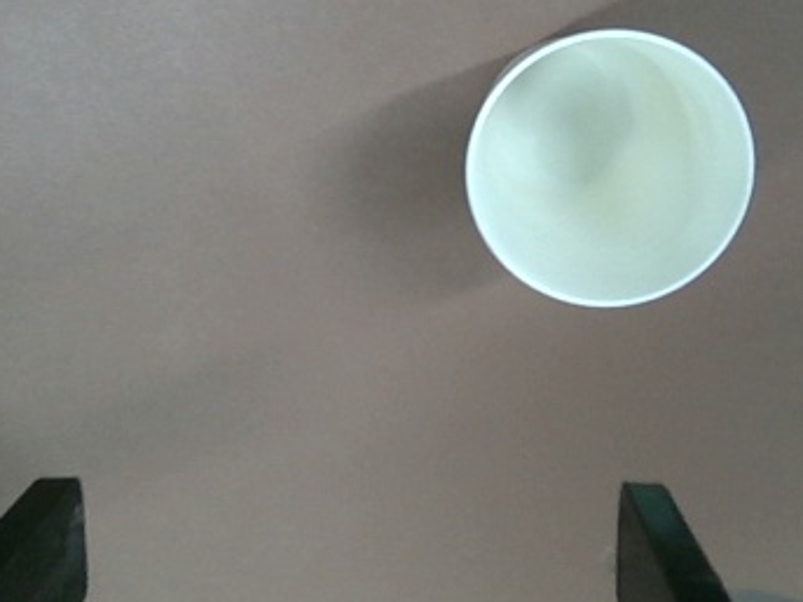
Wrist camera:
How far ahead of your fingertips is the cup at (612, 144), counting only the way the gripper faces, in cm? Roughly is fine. I'd say 17 centimeters.
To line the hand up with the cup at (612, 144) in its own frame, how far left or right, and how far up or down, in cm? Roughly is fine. Shift 8 centimeters right and 6 centimeters up.
